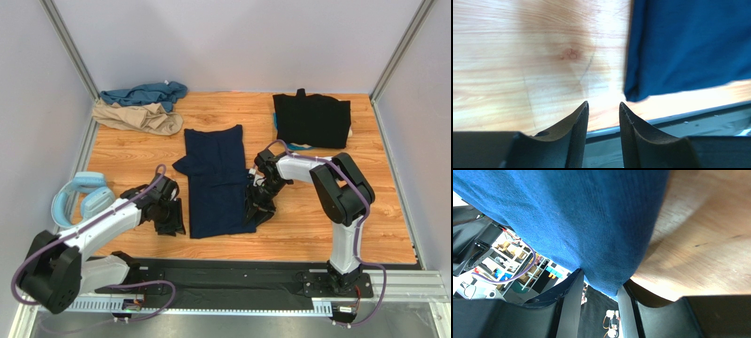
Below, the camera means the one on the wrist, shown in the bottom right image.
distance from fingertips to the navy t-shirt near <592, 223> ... 3.3 inches
